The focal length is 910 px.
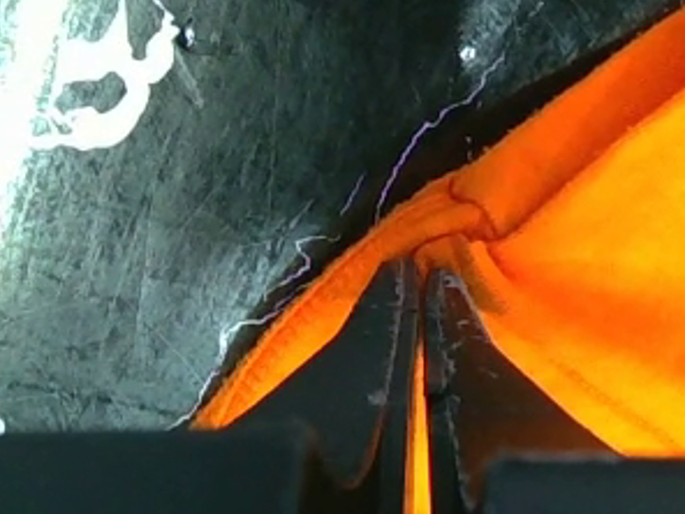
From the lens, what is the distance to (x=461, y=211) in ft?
0.502

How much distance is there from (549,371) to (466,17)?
0.068 meters

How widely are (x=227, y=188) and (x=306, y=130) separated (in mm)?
17

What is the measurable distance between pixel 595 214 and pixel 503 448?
0.271 ft

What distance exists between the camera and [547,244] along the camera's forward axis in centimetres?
15.4

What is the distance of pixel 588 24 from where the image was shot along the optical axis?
0.467 feet

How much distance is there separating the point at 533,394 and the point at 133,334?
0.309 ft

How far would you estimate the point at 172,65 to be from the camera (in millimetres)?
145

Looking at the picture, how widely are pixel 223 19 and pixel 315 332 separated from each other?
5.4 centimetres

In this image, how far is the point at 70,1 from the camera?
5.51 inches

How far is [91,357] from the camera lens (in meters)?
0.170

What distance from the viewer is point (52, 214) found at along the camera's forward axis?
0.156 meters

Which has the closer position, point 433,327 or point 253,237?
point 433,327

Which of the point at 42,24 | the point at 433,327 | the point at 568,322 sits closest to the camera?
the point at 433,327

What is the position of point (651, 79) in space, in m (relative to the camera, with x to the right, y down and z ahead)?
(0.051, -0.029, 0.142)

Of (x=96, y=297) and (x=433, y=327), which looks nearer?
(x=433, y=327)

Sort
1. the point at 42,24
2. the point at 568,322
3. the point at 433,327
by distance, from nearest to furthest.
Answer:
the point at 433,327 < the point at 42,24 < the point at 568,322

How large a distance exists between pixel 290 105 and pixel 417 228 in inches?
1.17

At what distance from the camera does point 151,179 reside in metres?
0.154

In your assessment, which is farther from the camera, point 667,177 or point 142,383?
point 142,383

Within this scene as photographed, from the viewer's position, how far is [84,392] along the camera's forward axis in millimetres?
173

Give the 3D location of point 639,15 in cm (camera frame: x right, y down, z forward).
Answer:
(4.9, -4.0, 14.2)

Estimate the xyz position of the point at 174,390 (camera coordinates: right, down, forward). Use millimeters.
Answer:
(-30, 24, 173)
